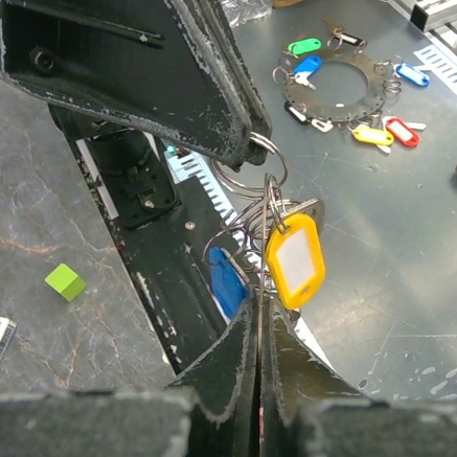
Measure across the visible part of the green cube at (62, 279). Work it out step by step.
True span ≈ 3.4 cm
Edge pixels: (53, 271), (79, 294)
Span in pixels = √((79 − 53)² + (294 − 271)²) = 35 px
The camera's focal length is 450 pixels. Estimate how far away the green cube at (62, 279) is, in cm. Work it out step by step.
Distance from the camera = focal length × true span ÷ span in pixels = 450 × 3.4 ÷ 35 = 43.7 cm
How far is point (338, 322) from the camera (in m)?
0.449
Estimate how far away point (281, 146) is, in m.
0.555
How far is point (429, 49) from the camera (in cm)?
62.8
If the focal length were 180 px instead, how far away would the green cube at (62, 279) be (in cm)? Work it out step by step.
Distance from the camera = focal length × true span ÷ span in pixels = 180 × 3.4 ÷ 35 = 17.5 cm
